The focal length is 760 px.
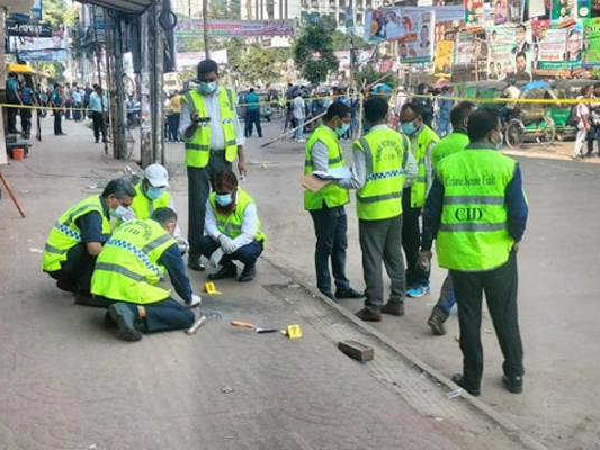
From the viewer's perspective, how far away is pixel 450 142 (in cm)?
619

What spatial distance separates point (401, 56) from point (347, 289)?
1002 inches

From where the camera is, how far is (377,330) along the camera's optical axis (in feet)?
19.6

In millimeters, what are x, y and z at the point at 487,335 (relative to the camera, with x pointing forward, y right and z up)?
(5873, 1433, -846)

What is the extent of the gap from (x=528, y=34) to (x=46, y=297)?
32.1 meters

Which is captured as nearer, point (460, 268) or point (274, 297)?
point (460, 268)

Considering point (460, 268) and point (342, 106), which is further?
point (342, 106)

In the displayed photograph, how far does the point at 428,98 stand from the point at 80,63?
57.2 m

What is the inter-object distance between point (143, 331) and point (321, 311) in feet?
5.02

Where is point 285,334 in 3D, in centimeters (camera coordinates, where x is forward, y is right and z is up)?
(544, -10, -78)

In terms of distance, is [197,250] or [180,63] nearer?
[197,250]

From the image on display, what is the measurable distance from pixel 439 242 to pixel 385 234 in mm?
1314

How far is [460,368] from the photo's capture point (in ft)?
17.1

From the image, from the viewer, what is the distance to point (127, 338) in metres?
5.10

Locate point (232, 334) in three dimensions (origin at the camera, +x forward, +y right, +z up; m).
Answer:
(5.41, -0.48, -0.78)

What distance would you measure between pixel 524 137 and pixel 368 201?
1653 cm

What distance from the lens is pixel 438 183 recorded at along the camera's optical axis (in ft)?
15.6

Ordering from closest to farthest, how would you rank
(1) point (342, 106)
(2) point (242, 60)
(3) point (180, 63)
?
(1) point (342, 106) → (3) point (180, 63) → (2) point (242, 60)

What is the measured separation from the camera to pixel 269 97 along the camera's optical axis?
39345 mm

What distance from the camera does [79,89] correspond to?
41822 mm

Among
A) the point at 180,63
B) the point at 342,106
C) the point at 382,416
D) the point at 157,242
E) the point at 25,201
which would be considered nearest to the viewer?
the point at 382,416

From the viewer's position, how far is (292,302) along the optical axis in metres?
6.41

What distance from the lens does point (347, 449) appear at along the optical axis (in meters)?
3.71
